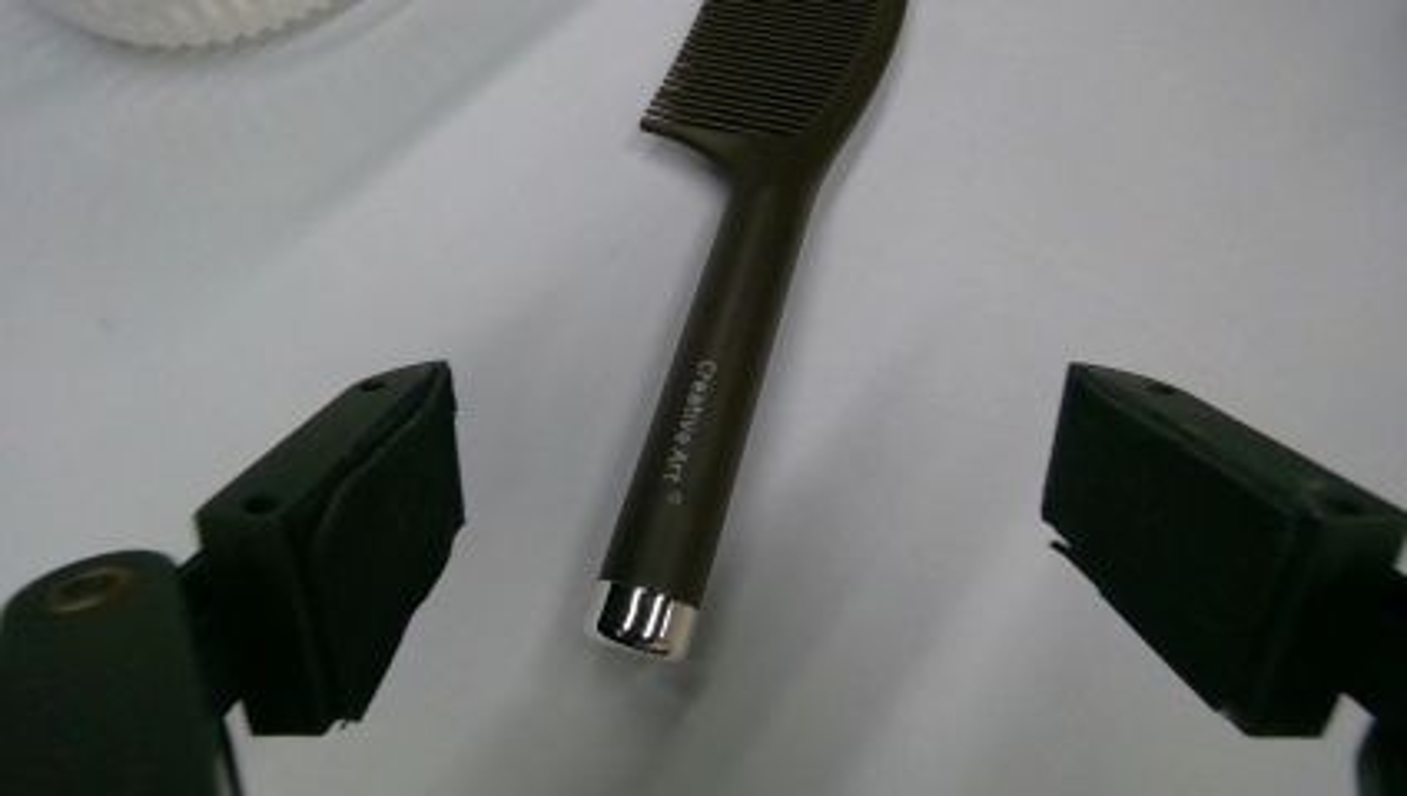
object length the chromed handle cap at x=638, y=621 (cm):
1.7
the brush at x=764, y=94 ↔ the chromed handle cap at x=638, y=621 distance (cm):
12.8
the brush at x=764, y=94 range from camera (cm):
17.6
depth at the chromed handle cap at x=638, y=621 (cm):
11.9
